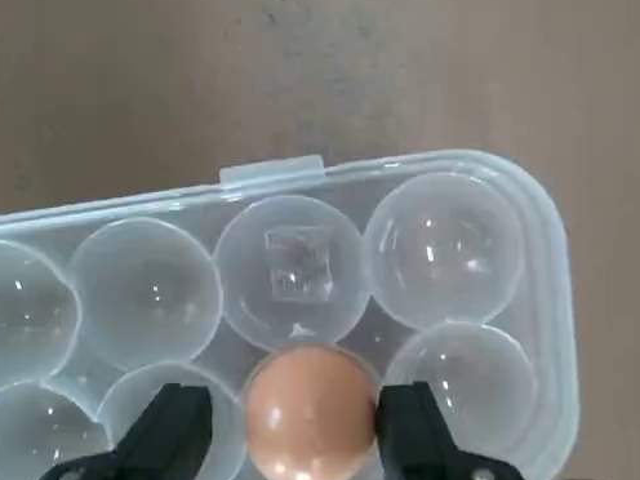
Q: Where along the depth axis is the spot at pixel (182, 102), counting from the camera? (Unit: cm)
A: 17.9 cm
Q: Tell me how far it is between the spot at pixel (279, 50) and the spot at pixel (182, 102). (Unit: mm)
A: 39 mm
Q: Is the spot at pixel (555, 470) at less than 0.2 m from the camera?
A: yes
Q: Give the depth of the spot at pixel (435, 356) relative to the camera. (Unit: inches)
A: 6.6 in
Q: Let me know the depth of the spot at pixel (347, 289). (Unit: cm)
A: 16.2 cm
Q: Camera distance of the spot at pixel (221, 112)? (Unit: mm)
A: 179 mm
